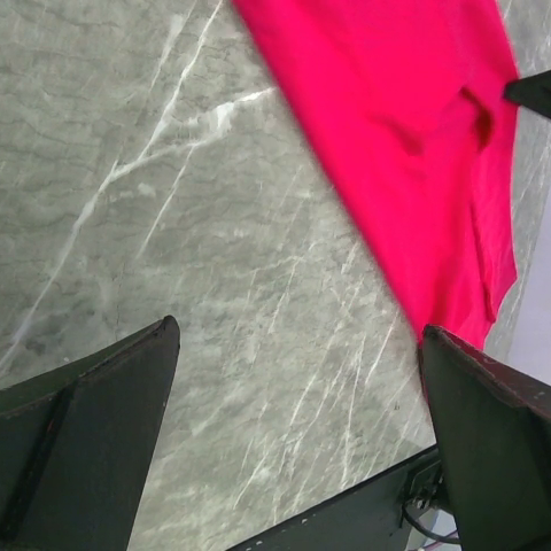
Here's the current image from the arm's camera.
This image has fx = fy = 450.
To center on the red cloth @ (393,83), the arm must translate right.
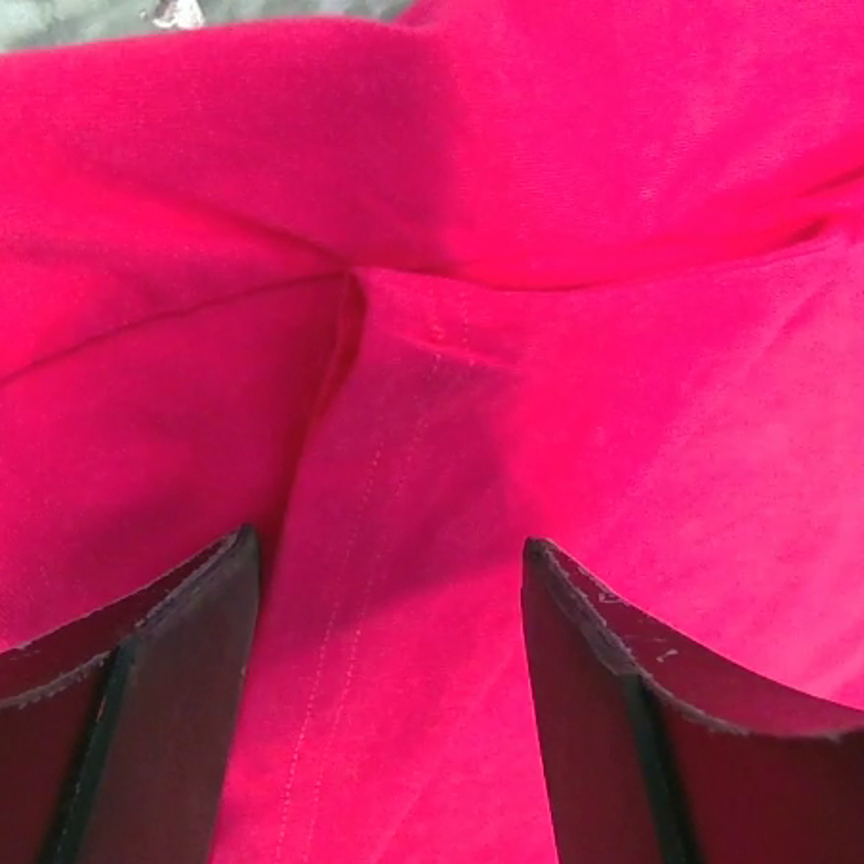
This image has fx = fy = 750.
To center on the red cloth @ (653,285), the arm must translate right.
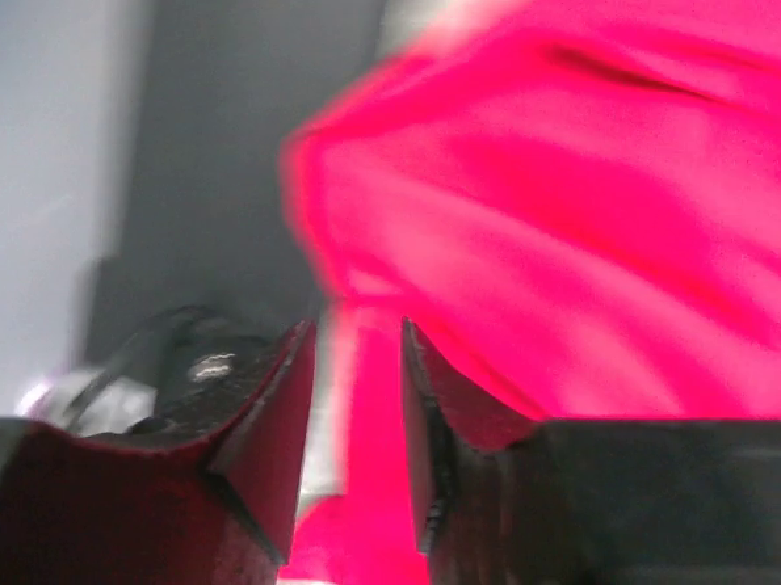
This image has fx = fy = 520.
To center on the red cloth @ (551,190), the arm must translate right.
